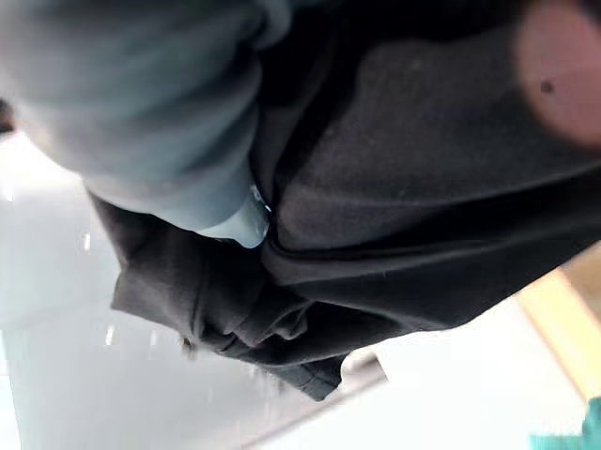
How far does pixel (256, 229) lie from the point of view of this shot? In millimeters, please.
91 millimetres from the camera.

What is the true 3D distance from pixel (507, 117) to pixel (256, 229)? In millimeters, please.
roughly 69 millimetres

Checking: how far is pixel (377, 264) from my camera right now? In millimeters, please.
Maybe 83 millimetres.

